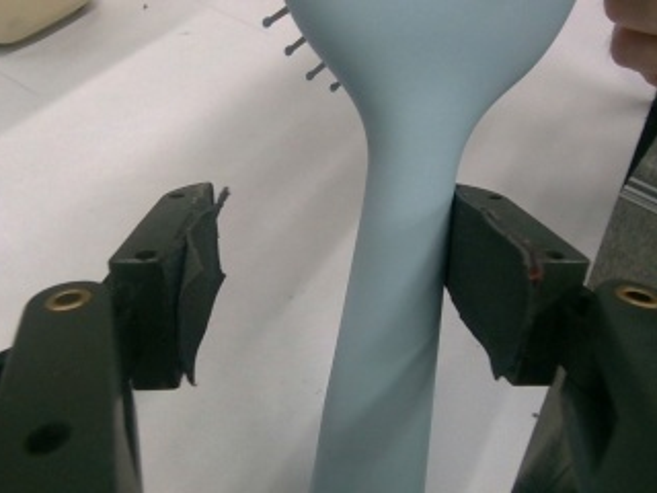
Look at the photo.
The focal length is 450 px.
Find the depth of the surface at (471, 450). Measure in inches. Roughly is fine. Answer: 6
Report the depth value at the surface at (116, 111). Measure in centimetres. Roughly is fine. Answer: 22
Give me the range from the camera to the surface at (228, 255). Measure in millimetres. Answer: 186
